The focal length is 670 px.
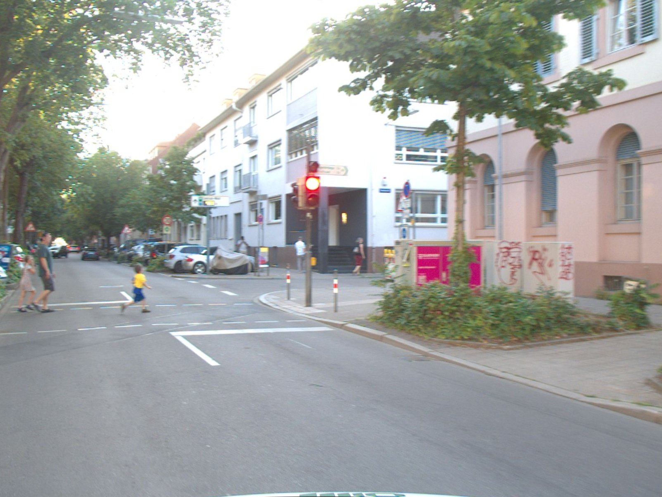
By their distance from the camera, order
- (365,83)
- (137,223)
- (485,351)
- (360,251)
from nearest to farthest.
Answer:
1. (485,351)
2. (365,83)
3. (360,251)
4. (137,223)

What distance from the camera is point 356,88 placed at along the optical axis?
12319mm

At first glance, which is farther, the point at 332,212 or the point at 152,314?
the point at 332,212

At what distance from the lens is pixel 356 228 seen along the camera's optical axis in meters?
34.7

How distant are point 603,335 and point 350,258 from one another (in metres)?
24.7

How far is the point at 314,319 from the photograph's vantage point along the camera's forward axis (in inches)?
574

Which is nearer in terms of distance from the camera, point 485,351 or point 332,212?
point 485,351

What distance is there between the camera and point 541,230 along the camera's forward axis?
18.5 metres

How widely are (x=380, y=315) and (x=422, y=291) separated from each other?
1708mm

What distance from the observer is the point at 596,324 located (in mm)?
11191

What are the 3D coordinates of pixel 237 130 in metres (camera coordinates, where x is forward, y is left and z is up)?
(48.28, 6.78, 8.13)

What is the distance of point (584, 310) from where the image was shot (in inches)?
526

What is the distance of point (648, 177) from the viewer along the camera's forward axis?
1493cm

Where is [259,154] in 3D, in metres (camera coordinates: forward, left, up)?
(42.37, 4.56, 5.68)

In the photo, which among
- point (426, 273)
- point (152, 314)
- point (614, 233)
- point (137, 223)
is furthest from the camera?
point (137, 223)

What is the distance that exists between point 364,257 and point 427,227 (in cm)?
468

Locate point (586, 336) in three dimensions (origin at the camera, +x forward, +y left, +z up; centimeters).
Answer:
(1090, -413, -135)

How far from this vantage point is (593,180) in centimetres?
1648

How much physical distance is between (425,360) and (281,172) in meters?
29.4

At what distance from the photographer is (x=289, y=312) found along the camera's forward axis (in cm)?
1612

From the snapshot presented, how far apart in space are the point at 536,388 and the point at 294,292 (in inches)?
535

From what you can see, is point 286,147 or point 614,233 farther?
point 286,147

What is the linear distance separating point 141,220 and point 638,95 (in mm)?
39949
